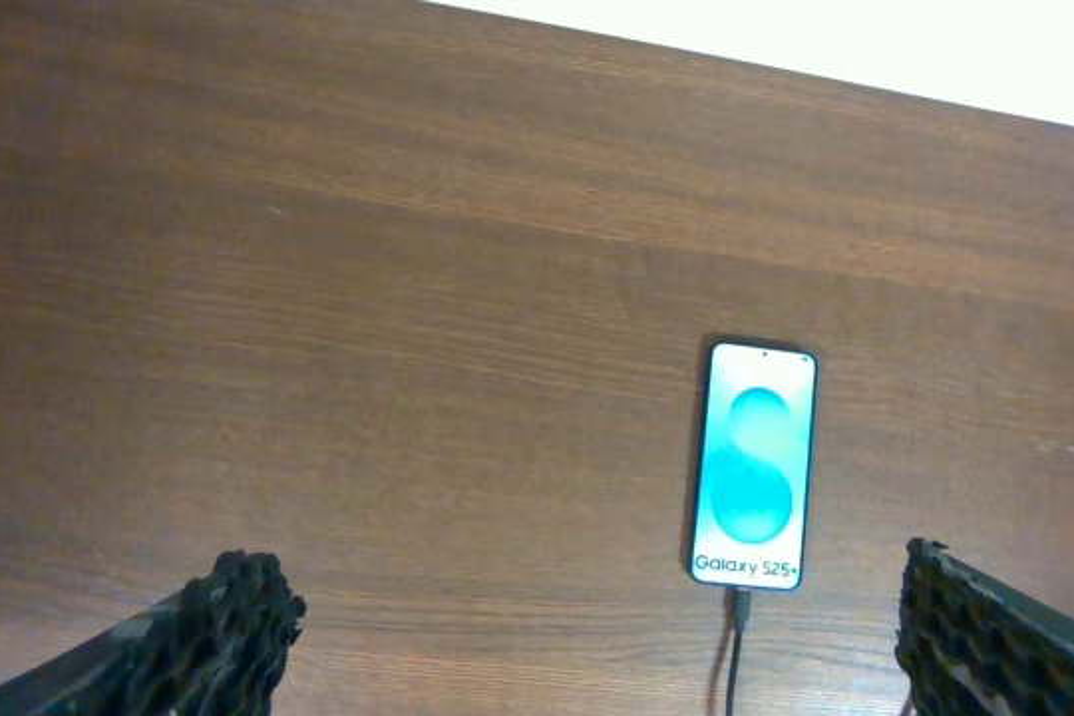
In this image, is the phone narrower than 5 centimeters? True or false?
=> false
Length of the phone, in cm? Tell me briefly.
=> Approximately 15.7 centimeters.
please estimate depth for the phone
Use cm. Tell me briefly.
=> Looks like 43.5 centimeters.
